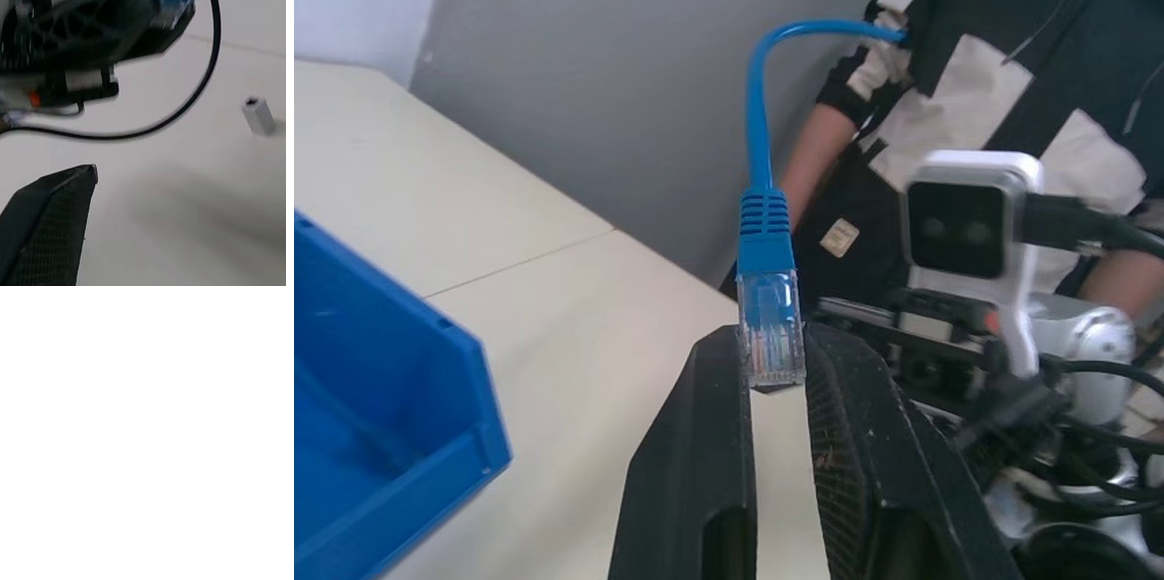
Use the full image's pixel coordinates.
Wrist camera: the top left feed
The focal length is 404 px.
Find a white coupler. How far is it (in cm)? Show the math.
Position in the image: (258, 114)
Edge pixels: (250, 97), (267, 135)
Apparent size = √((267 − 250)² + (135 − 97)²) = 42 px
Actual size ≈ 4.2 cm
Depth = focal length × actual size ÷ apparent size = 404 × 4.2 ÷ 42 = 40.4 cm
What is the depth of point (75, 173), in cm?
9.3
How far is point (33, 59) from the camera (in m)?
0.173
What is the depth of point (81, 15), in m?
0.163
